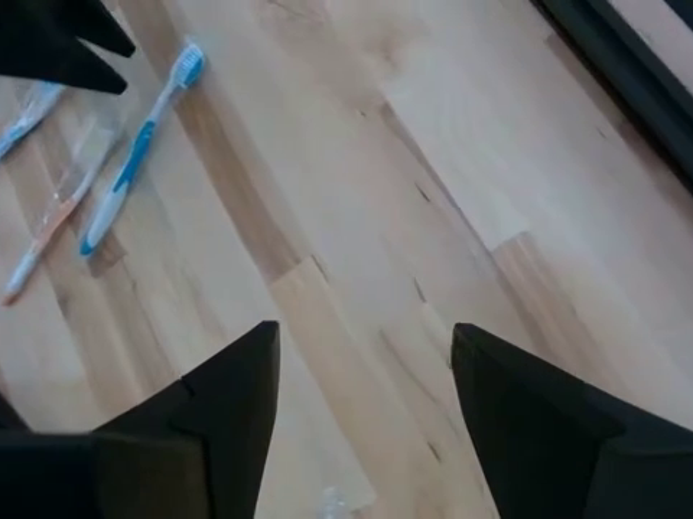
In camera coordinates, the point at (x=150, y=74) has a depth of 356 mm.
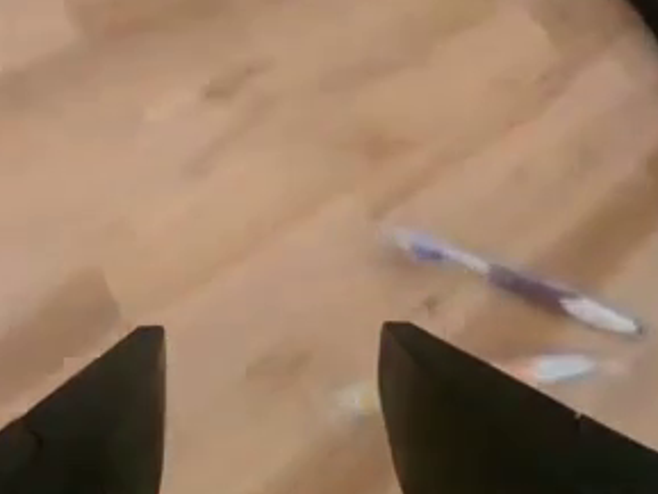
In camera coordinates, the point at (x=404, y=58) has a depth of 451 mm.
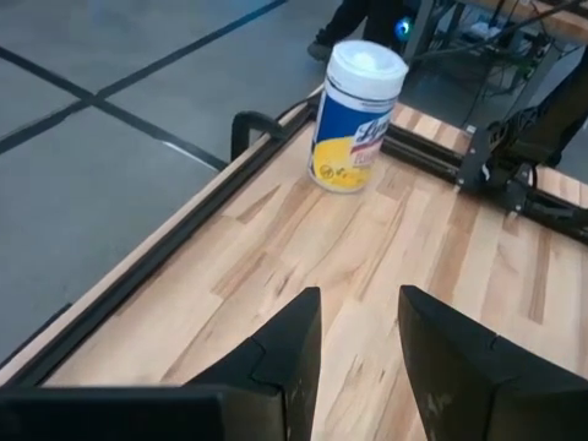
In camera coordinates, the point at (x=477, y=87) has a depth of 2597 mm.
